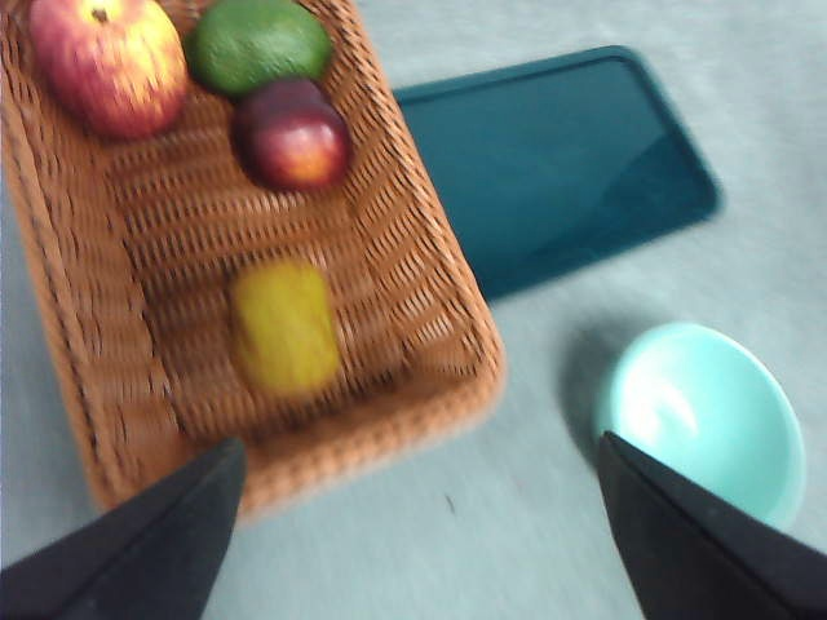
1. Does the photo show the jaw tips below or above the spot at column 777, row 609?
above
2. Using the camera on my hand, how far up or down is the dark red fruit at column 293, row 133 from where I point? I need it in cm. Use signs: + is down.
-5.0
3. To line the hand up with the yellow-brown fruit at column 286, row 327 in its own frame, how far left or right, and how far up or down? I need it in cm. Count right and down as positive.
-6.8, 3.7
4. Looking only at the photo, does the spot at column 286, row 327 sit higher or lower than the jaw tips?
higher
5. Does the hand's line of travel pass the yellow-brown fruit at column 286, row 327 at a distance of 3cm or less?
no
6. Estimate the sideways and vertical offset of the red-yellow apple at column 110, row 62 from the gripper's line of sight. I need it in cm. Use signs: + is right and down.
-15.2, -8.4
